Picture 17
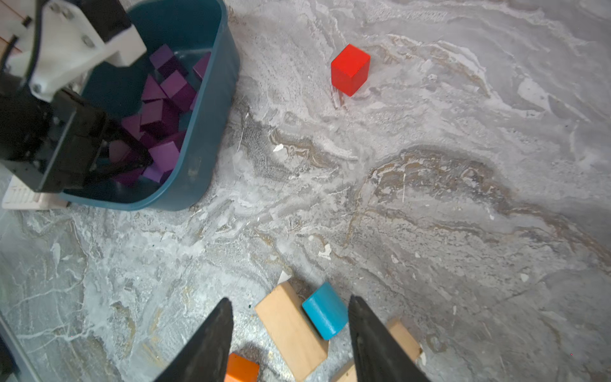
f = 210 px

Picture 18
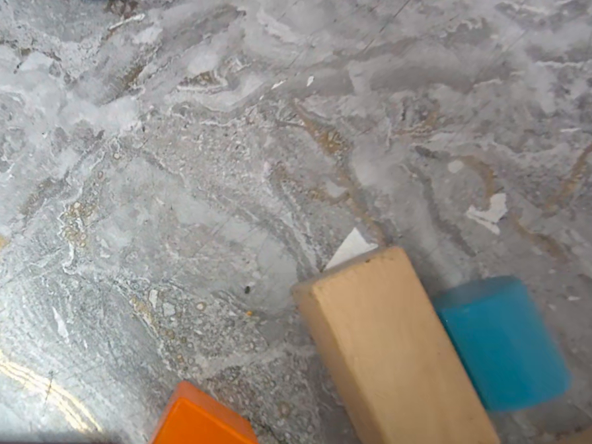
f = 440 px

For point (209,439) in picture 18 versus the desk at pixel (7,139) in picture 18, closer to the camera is point (209,439) in picture 18.
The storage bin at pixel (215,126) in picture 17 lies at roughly 24.3 cm from the camera.
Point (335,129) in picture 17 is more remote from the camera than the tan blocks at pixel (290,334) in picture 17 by 7.2 cm.
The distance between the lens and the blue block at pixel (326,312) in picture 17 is 16.7 cm.
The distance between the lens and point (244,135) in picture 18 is 17.7 cm.
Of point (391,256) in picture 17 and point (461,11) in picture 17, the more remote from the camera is point (461,11) in picture 17.
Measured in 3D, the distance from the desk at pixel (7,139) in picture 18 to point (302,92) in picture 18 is 11.8 cm.
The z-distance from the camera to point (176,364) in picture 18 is 15.9 cm.
